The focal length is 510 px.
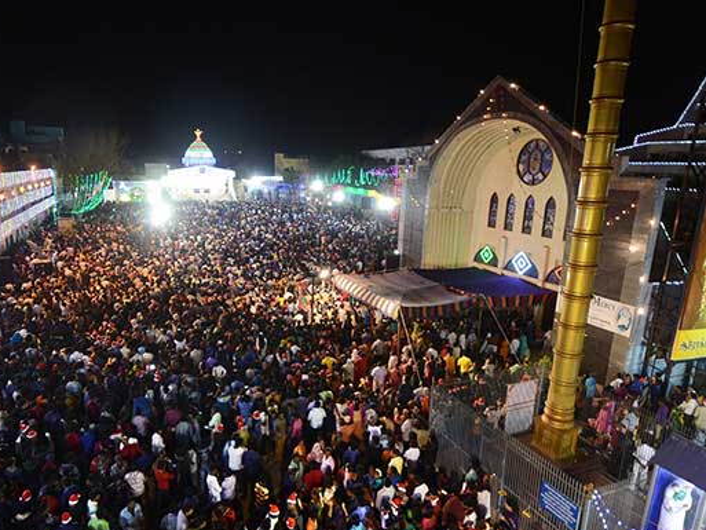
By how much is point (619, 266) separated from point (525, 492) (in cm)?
710

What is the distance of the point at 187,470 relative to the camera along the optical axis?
24.9 feet

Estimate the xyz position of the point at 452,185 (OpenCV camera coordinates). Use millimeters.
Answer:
(3714, -3005, 19424)

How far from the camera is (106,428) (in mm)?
8150

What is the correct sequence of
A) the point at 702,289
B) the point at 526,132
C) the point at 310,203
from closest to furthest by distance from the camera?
the point at 702,289, the point at 526,132, the point at 310,203

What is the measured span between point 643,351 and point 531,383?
478 cm

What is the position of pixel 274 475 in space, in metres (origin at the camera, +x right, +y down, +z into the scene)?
(-1.37, 3.65, 8.87)

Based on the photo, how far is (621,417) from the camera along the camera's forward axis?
31.0 ft

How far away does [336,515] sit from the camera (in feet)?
21.3

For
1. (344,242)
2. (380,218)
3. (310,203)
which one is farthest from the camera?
(310,203)

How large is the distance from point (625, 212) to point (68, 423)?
12.5 meters

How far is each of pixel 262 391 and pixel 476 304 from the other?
7.54 meters

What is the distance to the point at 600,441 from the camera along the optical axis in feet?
30.3

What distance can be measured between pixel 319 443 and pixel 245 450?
1147 millimetres

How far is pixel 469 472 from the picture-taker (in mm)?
7714

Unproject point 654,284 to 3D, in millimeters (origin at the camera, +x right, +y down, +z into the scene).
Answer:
(6971, 446, 12097)

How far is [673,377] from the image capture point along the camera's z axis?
497 inches

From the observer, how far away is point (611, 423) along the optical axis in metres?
9.52

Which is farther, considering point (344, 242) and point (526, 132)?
point (344, 242)

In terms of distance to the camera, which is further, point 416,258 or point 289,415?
point 416,258

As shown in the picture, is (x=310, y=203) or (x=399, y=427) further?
(x=310, y=203)

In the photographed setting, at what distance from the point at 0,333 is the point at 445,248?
14.6 metres

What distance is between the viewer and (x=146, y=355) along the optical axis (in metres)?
11.1
